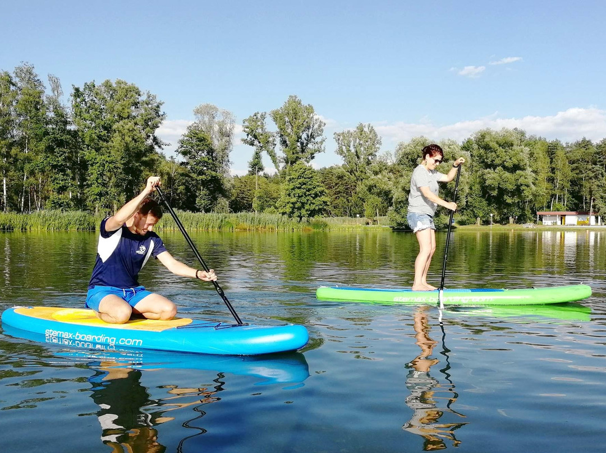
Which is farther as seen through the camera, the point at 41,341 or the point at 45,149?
the point at 45,149

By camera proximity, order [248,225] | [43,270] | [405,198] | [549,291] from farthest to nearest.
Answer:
1. [405,198]
2. [248,225]
3. [43,270]
4. [549,291]

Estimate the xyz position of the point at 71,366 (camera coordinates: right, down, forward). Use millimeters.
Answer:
(-2252, 1362, 5289)

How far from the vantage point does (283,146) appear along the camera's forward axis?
2601 inches

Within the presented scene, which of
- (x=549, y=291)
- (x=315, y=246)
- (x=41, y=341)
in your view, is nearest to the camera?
(x=41, y=341)

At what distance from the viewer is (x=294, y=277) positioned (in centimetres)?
1288

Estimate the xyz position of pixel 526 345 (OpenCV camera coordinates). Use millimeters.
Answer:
(2484, 1325, 6039)

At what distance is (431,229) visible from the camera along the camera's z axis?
360 inches

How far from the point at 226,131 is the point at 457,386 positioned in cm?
6481

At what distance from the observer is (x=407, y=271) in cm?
1451

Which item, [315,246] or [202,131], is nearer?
[315,246]

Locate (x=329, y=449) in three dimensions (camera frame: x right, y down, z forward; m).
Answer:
(0.16, 1.38, 3.35)

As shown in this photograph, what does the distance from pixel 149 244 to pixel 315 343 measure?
229 centimetres

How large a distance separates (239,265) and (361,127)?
62.4 m

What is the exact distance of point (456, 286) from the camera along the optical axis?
11.3 metres

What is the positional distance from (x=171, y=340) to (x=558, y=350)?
4.12 metres

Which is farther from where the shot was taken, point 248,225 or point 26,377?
point 248,225

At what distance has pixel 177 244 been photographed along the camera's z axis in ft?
84.2

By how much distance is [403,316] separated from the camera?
7824 millimetres

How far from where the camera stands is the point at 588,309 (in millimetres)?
8453

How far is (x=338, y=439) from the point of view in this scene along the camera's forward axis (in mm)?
3506

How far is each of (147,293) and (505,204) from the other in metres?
63.2

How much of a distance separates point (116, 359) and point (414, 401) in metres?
3.07
